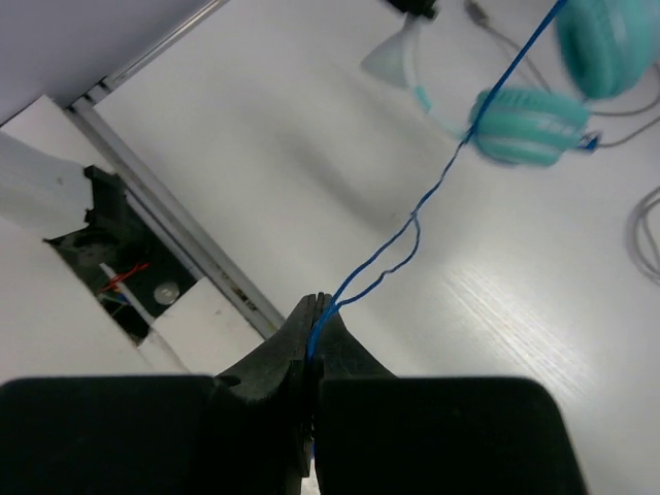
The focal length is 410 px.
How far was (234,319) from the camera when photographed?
0.501 m

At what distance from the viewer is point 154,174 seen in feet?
1.846

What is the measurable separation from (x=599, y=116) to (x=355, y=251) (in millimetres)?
380

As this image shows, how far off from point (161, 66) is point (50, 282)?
348 millimetres

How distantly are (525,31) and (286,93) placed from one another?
1.180 ft

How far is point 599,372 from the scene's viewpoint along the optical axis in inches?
18.13

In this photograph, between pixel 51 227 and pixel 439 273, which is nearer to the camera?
pixel 51 227

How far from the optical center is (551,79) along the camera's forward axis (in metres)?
0.563

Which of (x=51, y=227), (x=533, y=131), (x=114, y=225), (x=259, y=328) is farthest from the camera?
(x=259, y=328)

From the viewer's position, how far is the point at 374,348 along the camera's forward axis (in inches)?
19.03

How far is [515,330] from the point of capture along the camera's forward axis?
1.571ft

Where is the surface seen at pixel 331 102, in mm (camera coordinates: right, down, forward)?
(-1, -209, 575)

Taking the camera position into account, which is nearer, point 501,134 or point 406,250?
point 501,134

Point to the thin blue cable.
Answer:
[413,222]

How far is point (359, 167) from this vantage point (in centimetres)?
54.7

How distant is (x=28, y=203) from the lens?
342 mm

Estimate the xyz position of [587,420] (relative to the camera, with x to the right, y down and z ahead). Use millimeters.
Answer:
(284, 189, 448)
